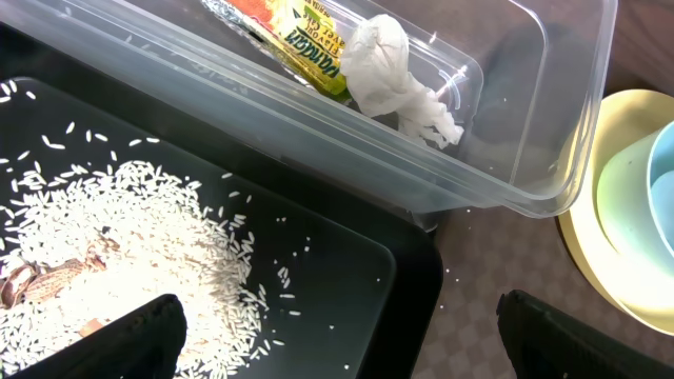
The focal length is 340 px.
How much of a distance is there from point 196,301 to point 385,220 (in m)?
0.115

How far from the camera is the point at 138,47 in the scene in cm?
13.2

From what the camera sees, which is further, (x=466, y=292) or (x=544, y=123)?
(x=466, y=292)

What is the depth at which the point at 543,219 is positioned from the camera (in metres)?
0.251

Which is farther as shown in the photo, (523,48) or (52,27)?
(523,48)

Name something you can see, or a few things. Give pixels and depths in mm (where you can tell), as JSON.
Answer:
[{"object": "tissue", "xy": [395, 73], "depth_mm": 186}, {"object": "clear tub", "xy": [528, 125]}, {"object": "black tray", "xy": [348, 284], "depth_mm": 208}, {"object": "rice", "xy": [137, 232], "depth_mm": 186}, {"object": "snack wrapper", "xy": [300, 42], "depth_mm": 215}]

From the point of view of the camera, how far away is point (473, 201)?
0.147m

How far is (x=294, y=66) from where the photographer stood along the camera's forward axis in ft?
0.674

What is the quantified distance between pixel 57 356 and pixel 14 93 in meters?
0.196

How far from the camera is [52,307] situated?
0.171m

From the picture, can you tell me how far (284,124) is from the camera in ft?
0.478

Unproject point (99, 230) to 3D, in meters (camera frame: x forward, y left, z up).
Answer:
(0.182, 0.129, -0.021)

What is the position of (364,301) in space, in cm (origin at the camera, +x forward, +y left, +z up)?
(20.9, -1.5, -6.8)

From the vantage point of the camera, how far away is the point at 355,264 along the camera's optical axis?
212 mm

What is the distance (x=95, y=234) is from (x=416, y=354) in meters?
0.181

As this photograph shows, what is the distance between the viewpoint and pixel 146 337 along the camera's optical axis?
0.269 ft

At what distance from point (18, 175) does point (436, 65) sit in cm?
26.3

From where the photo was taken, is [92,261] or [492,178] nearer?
[492,178]
